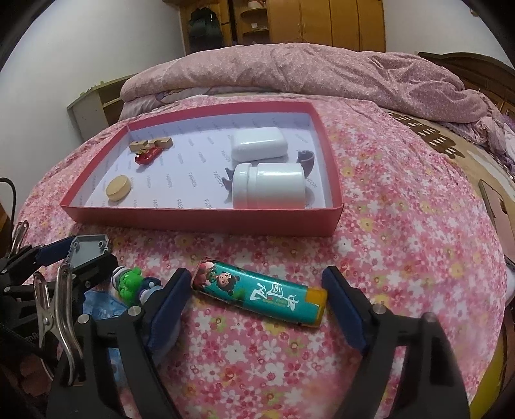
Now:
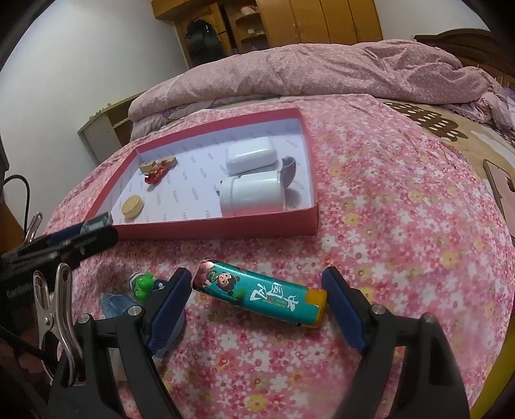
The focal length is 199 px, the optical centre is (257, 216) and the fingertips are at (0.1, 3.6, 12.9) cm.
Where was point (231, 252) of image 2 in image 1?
[237, 250]
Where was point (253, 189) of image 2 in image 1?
[273, 181]
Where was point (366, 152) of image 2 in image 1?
[380, 157]
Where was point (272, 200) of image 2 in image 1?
[293, 195]
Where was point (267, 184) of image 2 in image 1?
[290, 178]
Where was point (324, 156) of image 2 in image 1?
[335, 155]
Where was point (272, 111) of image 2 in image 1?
[280, 102]
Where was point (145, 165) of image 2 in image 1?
[136, 143]
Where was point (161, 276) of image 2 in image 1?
[150, 272]
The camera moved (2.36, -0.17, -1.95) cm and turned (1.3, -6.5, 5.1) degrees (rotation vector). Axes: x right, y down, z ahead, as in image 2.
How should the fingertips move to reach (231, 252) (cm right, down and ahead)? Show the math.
Same point in image 1: (237, 250)
Lens distortion: small
Without the rotation = (237, 250) rotated by (-1.3, 6.5, -5.1) degrees = (263, 255)
Parallax in x = 263 - 231 = 32 px
Pixels from centre = 263 - 257 = 6 px
Depth = (focal length * move right - pixels from centre * move ahead) / parallax = (199 * 2.36 - 6 * (-1.95)) / 32 = (469.64 - (-11.7)) / 32 = 481.34 / 32 = 15.0 cm
Right of the camera = (x - centre x) * depth / focal length = (231 - 257) * 15.0 / 199 = -2.0 cm
Down from the camera = (y - centre y) * depth / focal length = (252 - 216) * 15.0 / 199 = 2.7 cm
From the fingertips = (right, down, depth) - fingertips = (-2.0, 2.7, 15.0) - (0.1, 3.6, 12.9) = (-2.1, -0.9, 2.1) cm
Is that point where the fingertips would close? no
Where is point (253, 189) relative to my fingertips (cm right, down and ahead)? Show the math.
Same point in image 1: (273, 181)
Lens distortion: small
Without the rotation = (273, 181) rotated by (-1.3, 6.5, -5.1) degrees = (293, 183)
Parallax in x = 293 - 253 = 40 px
Pixels from centre = 293 - 257 = 36 px
Depth = (focal length * move right - pixels from centre * move ahead) / parallax = (199 * 2.36 - 36 * (-1.95)) / 40 = (469.64 - (-70.2)) / 40 = 539.84 / 40 = 13.5 cm
Right of the camera = (x - centre x) * depth / focal length = (253 - 257) * 13.5 / 199 = -0.3 cm
Down from the camera = (y - centre y) * depth / focal length = (189 - 216) * 13.5 / 199 = -1.8 cm
From the fingertips = (right, down, depth) - fingertips = (-0.3, -1.8, 13.5) - (0.1, 3.6, 12.9) = (-0.4, -5.4, 0.6) cm
Is that point where the fingertips would close? no
